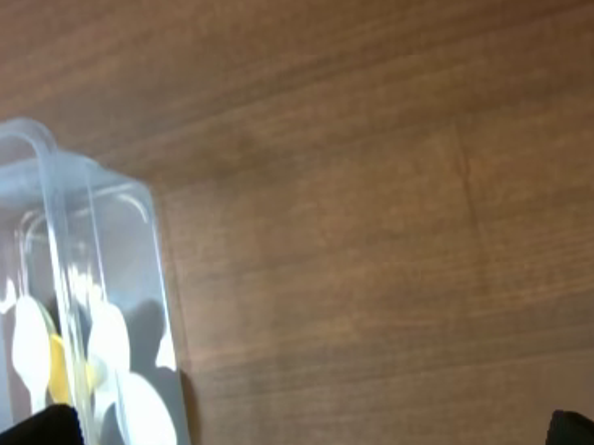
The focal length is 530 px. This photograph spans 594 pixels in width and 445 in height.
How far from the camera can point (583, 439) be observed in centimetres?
7.9

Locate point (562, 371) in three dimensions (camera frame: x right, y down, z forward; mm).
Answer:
(133, 74, 255)

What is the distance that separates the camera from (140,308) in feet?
1.095

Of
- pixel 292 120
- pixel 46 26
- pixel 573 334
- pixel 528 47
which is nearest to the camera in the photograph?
pixel 573 334

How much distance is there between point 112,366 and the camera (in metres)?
0.334

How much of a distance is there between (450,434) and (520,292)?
8.3 centimetres

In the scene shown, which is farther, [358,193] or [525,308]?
[358,193]

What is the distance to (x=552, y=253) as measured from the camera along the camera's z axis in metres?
0.262

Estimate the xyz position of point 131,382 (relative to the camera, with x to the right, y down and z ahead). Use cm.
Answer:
(-10.4, 10.2, 33.1)

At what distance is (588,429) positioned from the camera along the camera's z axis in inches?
3.14

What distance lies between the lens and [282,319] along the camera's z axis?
30.4 cm

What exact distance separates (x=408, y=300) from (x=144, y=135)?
199mm

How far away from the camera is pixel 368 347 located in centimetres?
28.7

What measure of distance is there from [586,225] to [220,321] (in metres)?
0.208

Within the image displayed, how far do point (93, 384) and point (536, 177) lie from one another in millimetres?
291

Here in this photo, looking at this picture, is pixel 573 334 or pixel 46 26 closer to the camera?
pixel 573 334

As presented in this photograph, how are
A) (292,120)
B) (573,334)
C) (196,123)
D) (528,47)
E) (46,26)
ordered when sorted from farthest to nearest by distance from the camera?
(46,26) > (196,123) > (292,120) > (528,47) > (573,334)

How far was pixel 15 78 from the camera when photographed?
387 millimetres

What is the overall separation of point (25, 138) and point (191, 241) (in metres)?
0.109

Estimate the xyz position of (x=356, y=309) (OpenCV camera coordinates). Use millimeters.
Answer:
(34, 49, 291)

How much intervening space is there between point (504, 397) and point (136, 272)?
22.8 centimetres

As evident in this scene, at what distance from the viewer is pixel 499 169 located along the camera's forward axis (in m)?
0.275

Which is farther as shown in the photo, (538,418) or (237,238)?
(237,238)
